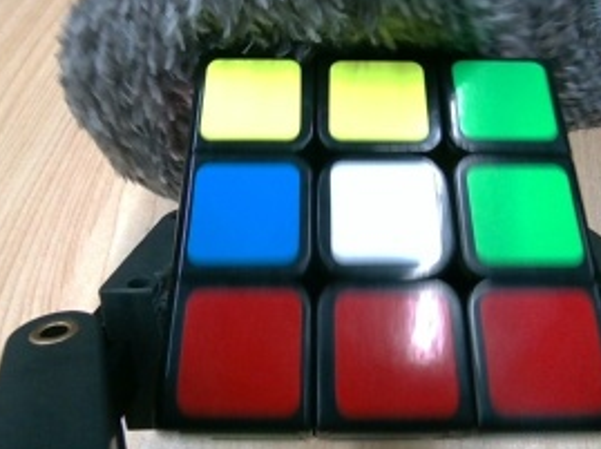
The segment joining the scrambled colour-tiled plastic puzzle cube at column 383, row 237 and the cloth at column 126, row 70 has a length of three inches.
